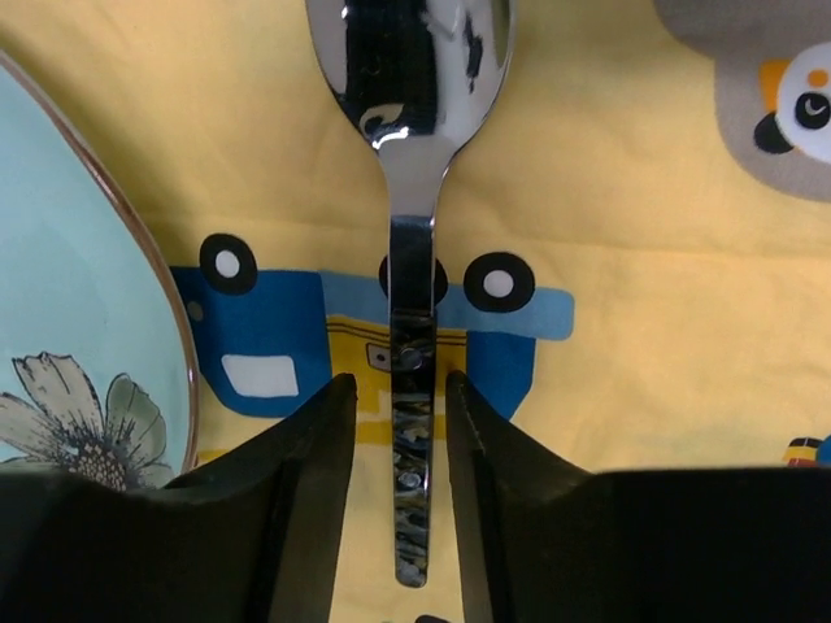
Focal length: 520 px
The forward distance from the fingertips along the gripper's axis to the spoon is 20 millimeters.
